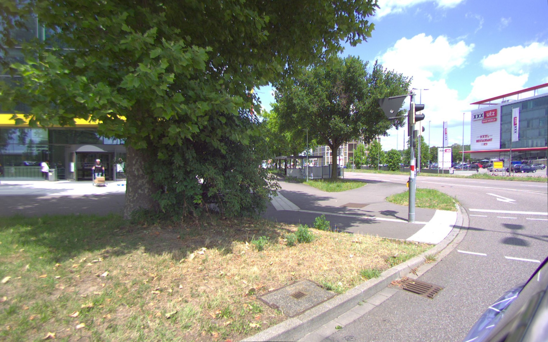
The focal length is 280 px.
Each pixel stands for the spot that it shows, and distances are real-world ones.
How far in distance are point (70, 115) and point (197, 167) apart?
2009 mm

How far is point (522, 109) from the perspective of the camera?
4460 cm

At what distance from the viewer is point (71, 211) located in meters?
11.2

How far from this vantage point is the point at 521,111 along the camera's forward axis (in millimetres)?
44684

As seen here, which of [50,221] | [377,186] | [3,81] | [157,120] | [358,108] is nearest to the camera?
[3,81]

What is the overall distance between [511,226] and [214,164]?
758 cm

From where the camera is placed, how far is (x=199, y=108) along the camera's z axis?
13.6 ft

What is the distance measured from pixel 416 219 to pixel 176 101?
713cm

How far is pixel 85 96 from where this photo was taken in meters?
3.45

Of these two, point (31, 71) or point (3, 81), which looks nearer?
point (31, 71)

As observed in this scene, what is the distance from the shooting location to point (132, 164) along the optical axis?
19.0ft

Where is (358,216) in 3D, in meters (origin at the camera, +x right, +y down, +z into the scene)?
(2.74, 1.47, 8.85)

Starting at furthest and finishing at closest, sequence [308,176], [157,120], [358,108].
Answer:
1. [308,176]
2. [358,108]
3. [157,120]

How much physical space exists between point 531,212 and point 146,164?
37.9ft

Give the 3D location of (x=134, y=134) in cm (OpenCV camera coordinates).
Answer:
(-221, -52, 459)

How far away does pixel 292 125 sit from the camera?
28066 mm

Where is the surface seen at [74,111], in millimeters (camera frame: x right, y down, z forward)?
(-2703, -745, 3916)

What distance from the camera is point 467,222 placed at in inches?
309

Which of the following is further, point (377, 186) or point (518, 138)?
point (518, 138)

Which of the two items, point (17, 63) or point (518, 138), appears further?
point (518, 138)

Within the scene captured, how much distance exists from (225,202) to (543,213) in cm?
1004

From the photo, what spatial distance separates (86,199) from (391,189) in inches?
671

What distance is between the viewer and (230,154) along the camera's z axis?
563 centimetres
